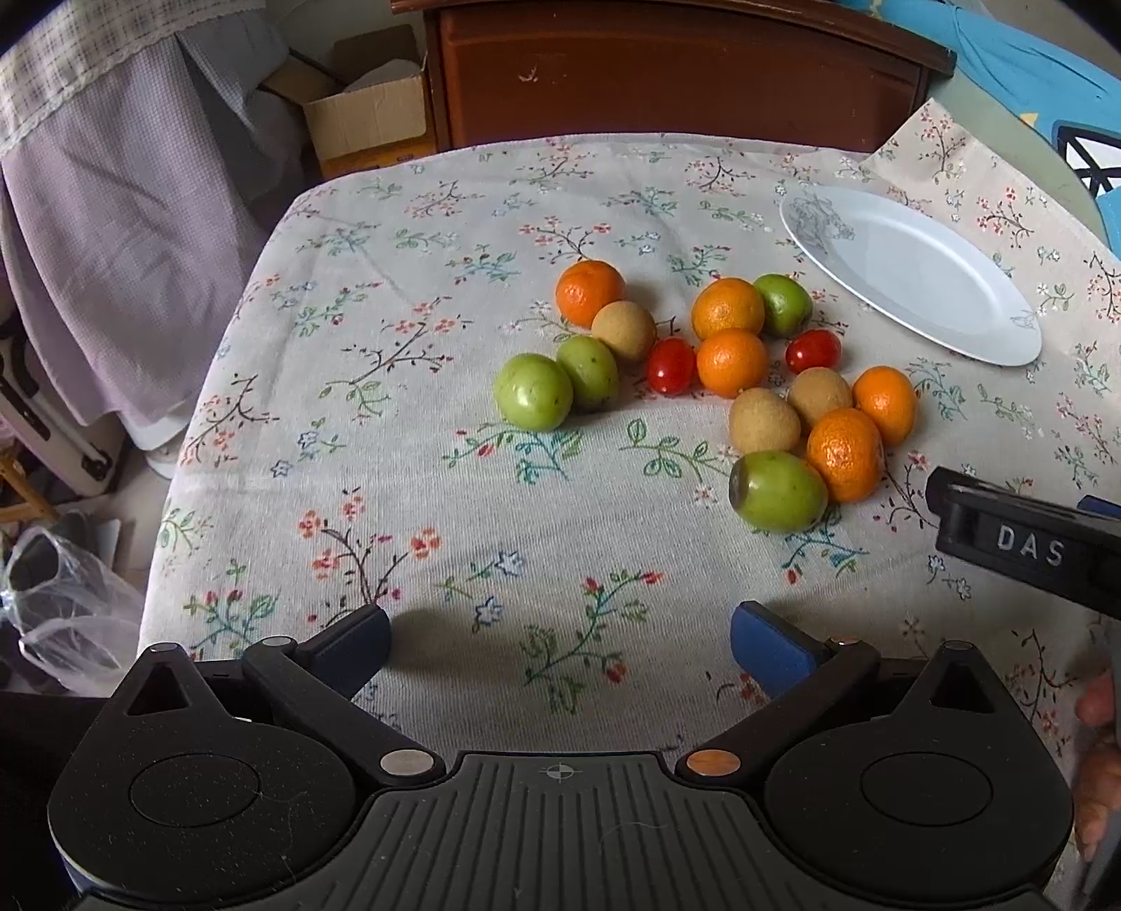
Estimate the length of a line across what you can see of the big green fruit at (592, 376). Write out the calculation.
Physical size ≈ 3.1 cm
Edges: (575, 335), (605, 406)
Size in the image = √((605 − 575)² + (406 − 335)²) = 77 px
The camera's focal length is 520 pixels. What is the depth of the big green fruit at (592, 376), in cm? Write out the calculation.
Depth = focal length × physical size ÷ size in the image = 520 × 3.1 ÷ 77 = 20.9 cm
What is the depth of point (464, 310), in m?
0.247
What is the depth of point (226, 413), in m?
0.207
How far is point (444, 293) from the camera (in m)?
0.256
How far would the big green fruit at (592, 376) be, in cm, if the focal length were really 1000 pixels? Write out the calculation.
Depth = focal length × physical size ÷ size in the image = 1000 × 3.1 ÷ 77 = 40.3 cm
